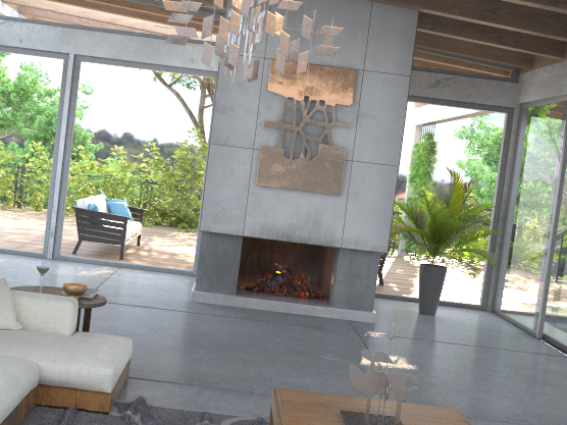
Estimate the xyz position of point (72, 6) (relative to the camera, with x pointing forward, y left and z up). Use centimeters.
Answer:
(1159, 272, 266)

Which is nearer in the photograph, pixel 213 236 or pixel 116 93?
pixel 213 236

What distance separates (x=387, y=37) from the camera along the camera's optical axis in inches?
380

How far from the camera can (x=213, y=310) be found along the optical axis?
30.6 feet

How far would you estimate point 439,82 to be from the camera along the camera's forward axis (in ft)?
38.8

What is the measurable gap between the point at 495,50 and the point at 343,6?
260 centimetres

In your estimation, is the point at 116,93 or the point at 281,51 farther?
the point at 116,93

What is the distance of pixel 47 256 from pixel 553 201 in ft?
20.7

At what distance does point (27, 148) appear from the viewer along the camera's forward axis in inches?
459

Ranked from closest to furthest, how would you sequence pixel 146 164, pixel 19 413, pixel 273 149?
pixel 19 413 < pixel 273 149 < pixel 146 164

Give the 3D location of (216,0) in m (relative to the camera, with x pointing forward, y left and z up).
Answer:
(4.11, 0.31, 0.97)

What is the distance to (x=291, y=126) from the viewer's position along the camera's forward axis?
9629 millimetres

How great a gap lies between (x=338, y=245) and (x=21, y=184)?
449 centimetres

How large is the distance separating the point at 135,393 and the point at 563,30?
5849 millimetres

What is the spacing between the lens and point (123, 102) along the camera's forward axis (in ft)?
38.4

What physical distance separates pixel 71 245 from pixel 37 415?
6920 mm

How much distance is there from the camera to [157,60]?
1162 centimetres

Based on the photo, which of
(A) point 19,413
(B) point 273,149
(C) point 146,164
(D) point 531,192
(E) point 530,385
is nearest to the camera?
(A) point 19,413

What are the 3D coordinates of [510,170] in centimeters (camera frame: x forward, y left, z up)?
(1192, -295, 54)

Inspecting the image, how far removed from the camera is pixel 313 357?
7626 millimetres

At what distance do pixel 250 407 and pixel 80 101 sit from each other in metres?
6.89

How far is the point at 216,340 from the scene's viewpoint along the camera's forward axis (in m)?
7.78

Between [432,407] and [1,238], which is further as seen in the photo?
[1,238]
